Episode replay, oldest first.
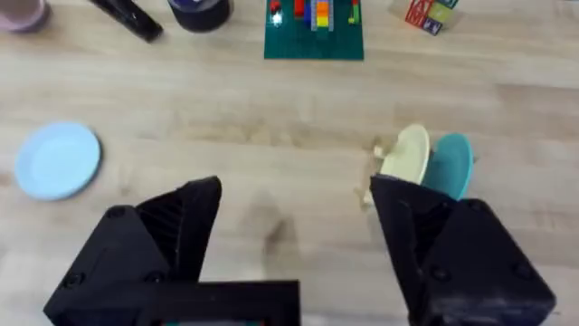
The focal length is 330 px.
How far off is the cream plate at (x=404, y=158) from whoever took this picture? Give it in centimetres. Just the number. 40.9
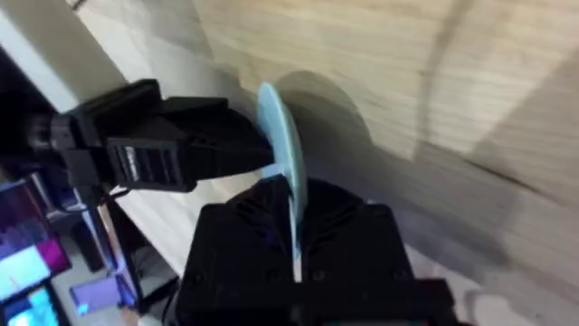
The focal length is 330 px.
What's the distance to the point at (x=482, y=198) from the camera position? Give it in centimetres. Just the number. 15.5
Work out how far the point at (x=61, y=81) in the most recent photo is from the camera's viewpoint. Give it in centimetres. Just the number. 21.0
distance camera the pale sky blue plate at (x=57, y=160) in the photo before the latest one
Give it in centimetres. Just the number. 46.9
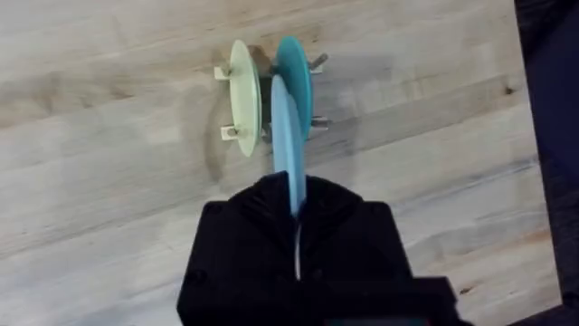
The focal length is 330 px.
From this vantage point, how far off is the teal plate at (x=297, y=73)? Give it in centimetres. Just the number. 30.8
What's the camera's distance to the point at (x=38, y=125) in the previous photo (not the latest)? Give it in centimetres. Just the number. 23.2
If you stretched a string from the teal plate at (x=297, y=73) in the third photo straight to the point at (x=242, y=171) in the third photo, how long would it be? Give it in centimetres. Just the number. 15.0
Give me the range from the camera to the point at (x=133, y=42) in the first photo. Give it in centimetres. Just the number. 54.0
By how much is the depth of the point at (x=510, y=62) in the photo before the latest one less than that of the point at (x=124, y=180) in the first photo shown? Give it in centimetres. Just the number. 33.8
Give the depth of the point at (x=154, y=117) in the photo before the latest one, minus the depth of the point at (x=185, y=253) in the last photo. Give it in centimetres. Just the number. -16.6
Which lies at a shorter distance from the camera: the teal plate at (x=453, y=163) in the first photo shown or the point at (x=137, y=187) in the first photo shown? teal plate at (x=453, y=163) in the first photo shown
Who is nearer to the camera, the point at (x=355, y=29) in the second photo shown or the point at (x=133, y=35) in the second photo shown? point at (x=355, y=29) in the second photo shown
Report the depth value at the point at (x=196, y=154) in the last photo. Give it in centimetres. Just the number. 39.3
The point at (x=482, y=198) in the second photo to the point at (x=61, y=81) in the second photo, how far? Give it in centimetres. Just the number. 25.2
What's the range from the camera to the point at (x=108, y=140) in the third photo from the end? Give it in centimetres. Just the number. 48.3
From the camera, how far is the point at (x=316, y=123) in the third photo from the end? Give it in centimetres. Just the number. 49.6
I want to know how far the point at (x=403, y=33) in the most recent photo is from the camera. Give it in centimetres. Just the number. 42.1
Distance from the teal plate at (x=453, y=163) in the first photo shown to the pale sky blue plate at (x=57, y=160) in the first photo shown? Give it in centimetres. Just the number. 53.1
